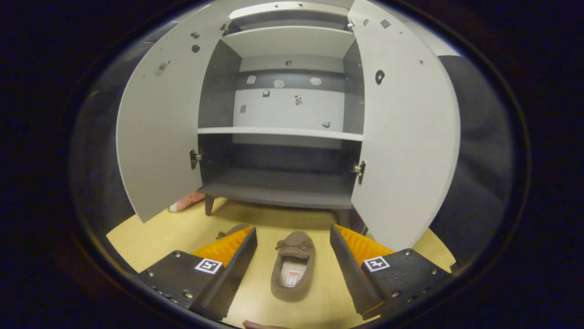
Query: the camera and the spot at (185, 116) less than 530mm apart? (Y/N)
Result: Y
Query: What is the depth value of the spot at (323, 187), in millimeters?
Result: 473mm
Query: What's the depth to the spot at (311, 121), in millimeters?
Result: 588mm
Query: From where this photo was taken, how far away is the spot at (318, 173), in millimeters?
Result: 607mm
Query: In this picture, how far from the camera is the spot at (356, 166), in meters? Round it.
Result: 0.35m
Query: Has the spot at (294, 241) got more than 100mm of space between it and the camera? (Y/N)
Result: Y
